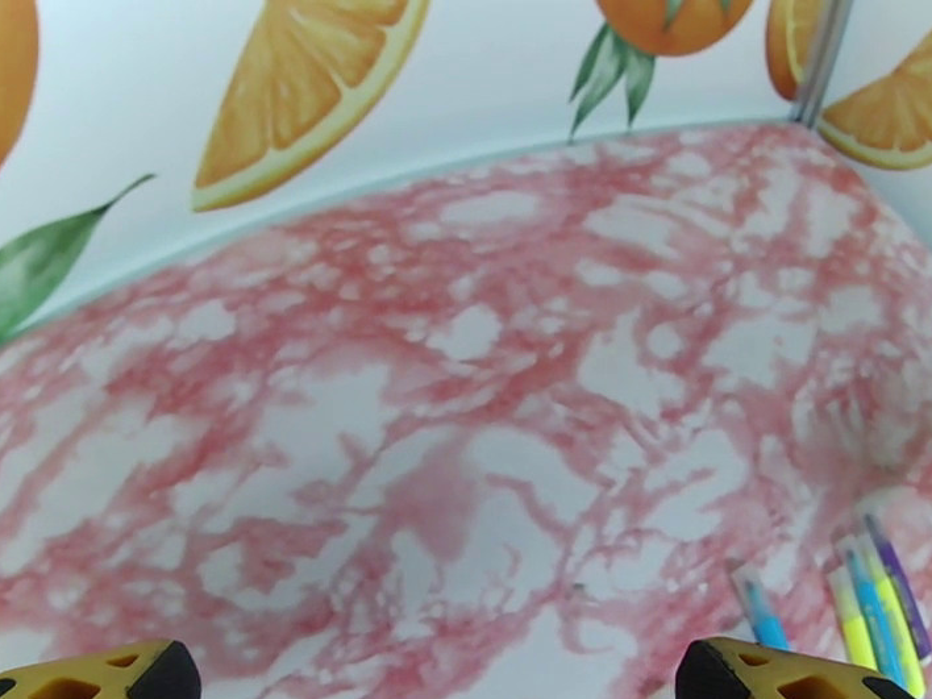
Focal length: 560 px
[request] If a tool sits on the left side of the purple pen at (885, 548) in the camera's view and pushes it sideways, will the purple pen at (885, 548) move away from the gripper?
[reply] yes
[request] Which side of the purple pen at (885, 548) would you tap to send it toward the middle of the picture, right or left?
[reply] right
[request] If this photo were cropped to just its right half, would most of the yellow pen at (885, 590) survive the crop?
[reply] yes
